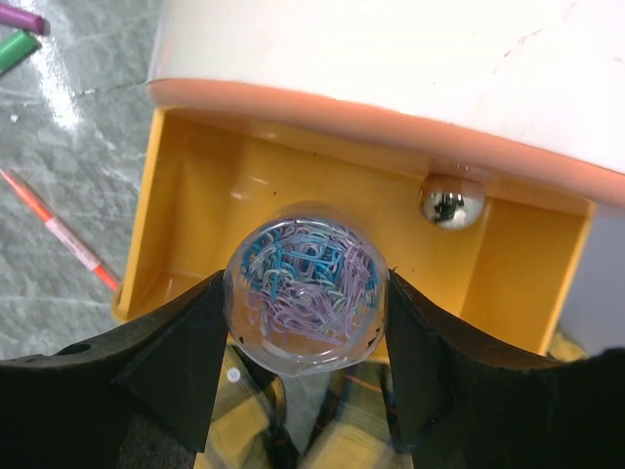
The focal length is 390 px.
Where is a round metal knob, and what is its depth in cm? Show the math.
Position in the image: (450, 200)
Edge pixels: (420, 198), (482, 208)
Apparent size = √((482 - 420)² + (208 - 198)²) = 63 px
Actual size ≈ 2.2 cm
Distance = focal length · actual size / apparent size = 390 · 2.2 / 63 = 13.6 cm
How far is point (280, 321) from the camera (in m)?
0.14
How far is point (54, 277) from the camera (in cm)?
30.7
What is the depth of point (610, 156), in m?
0.09
